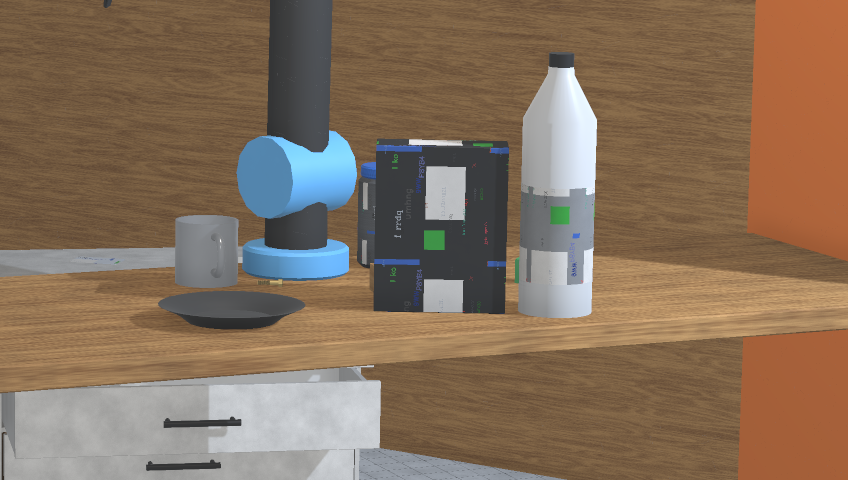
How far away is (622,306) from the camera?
384.1 cm

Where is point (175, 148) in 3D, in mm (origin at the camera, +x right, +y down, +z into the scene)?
(-564, -207, 7180)

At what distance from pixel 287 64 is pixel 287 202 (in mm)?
172

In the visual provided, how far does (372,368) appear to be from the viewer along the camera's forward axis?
6959 millimetres

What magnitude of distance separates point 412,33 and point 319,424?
1.716 meters

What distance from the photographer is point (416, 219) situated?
3757 mm

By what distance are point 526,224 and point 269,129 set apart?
0.406m

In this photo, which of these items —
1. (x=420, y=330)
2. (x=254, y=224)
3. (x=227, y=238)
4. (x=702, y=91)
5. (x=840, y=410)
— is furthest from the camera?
(x=254, y=224)

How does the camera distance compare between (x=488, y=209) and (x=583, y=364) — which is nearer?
(x=488, y=209)

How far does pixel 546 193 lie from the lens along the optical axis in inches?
147.07

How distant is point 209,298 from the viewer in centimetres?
375.8

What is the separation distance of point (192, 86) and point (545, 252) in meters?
3.468

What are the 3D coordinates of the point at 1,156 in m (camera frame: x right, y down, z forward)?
(-0.996, -0.197, 7.465)

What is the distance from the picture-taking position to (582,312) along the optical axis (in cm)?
377.0

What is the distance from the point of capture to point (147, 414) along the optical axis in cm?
519.0

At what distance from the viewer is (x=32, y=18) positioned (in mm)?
7361

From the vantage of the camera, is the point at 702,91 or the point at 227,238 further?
the point at 702,91
